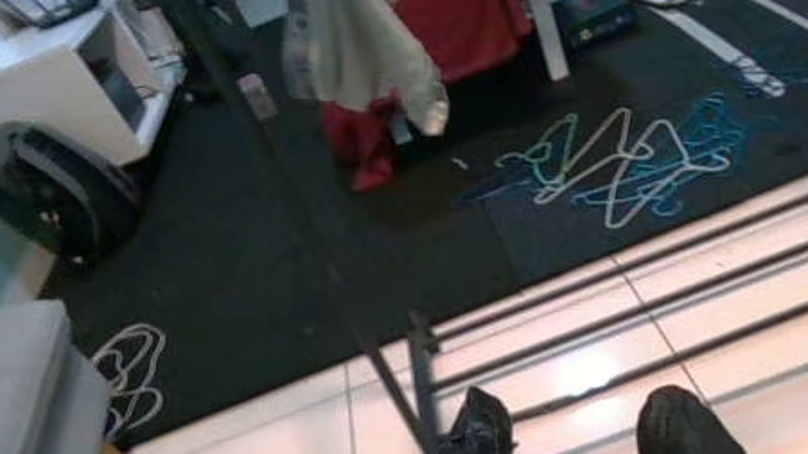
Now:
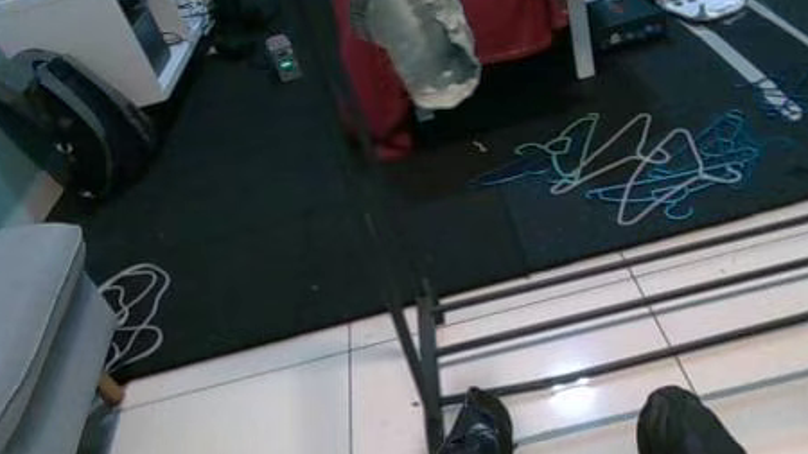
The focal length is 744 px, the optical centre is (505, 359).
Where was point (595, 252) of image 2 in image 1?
[587, 259]
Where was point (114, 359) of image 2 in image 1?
[115, 427]
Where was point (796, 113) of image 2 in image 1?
[778, 89]
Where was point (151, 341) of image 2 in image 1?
[151, 404]
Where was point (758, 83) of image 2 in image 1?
[736, 62]
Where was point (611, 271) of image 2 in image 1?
[606, 279]
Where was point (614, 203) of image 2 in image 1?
[601, 206]
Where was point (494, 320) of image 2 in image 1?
[491, 343]
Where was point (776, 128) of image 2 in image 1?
[759, 107]
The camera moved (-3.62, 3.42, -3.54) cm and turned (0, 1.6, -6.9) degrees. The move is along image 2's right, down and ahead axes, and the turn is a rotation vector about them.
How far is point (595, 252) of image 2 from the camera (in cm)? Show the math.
In image 1: (587, 259)
Lens distortion: small
Without the rotation = (587, 259) rotated by (0, -1.6, 6.9) degrees = (577, 269)
Disparity in x = 577 − 595 = -18 px
Pixels from centre = 577 − 505 = 72 px
Depth = (focal length × move right − pixels from centre × move ahead) / disparity = (744 × (-3.62) − 72 × (-3.54)) / (-18) = (-2693.28 − (-254.88)) / (-18) = -2438.4 / (-18) = 135.5 cm
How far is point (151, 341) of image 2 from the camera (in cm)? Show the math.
In image 1: (151, 404)
Lens distortion: small
Without the rotation = (151, 404) rotated by (0, -1.6, 6.9) degrees = (122, 360)
Disparity in x = 122 − 151 = -29 px
Pixels from centre = 122 − 505 = -383 px
Depth = (focal length × move right − pixels from centre × move ahead) / disparity = (744 × (-3.62) − (-383) × (-3.54)) / (-29) = (-2693.28 − 1355.82) / (-29) = -4049.1 / (-29) = 139.6 cm
